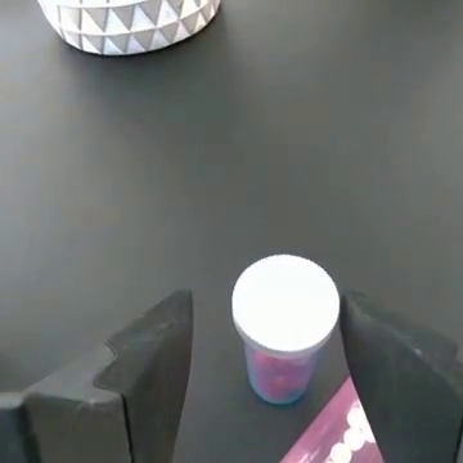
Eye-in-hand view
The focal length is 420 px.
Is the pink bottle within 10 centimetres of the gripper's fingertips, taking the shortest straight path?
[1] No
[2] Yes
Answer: [2] Yes
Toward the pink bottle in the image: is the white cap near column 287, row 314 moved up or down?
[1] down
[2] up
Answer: [1] down
